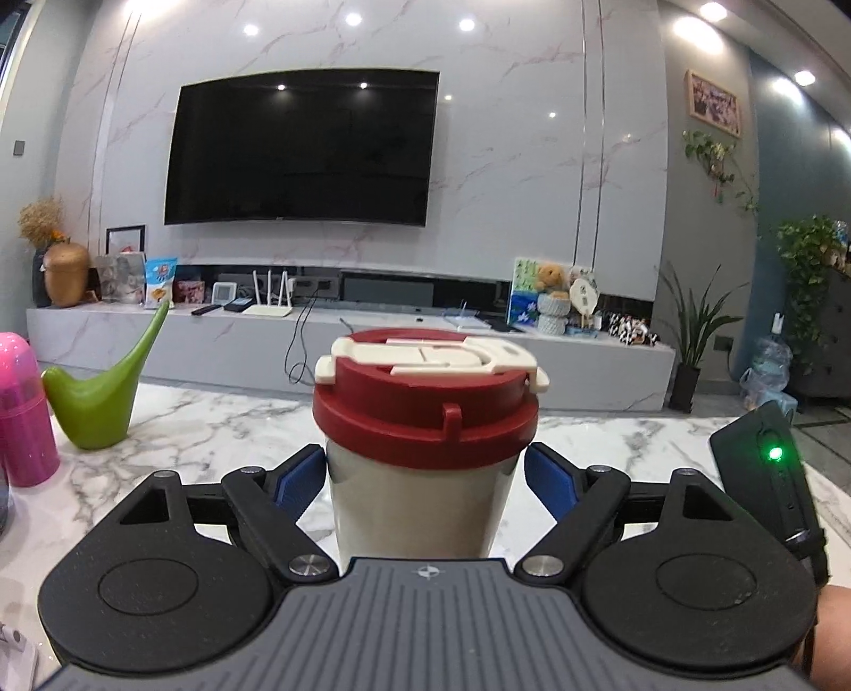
<question>Which of the TV or the red lid survives longer if the picture is cropped upward from its bottom?</question>
<answer>the TV</answer>
<question>Cutting the photo along a vertical line between the TV and the red lid, which half, right or left, would the red lid end up in?</question>
<answer>right</answer>
<question>Suppose a tracker confused the two and placed the red lid at the TV's location. In the image, is its error toward the left or right?</question>
<answer>left</answer>
<question>If your backpack had only a little room left, which would be harder to squeeze in: the red lid or the TV?</question>
<answer>the TV</answer>
<question>In a smallest-to-largest lineup, would putting the red lid before the TV be a mistake?</question>
<answer>no</answer>
<question>Would the camera flash's light be weaker by the time it reached the TV than at the red lid?</question>
<answer>yes</answer>
